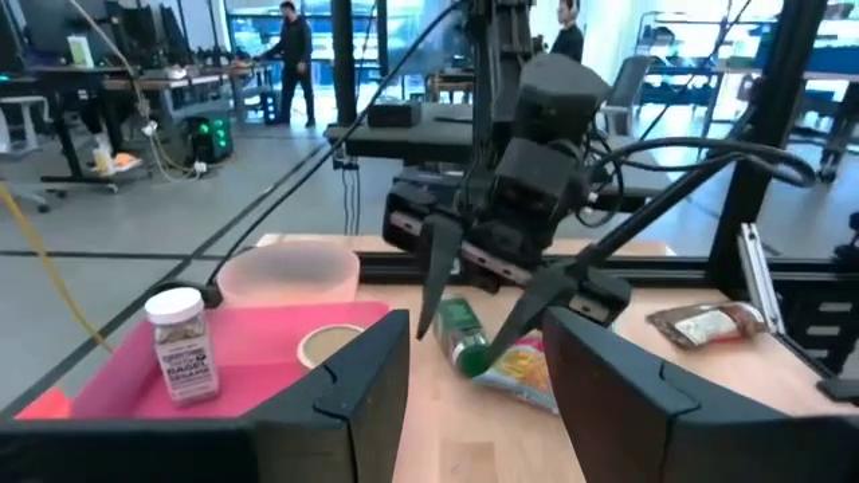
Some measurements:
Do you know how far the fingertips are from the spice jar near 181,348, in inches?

14.9 in.

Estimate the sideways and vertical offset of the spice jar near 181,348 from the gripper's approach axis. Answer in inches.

Left 9.4 in, down 6.5 in.

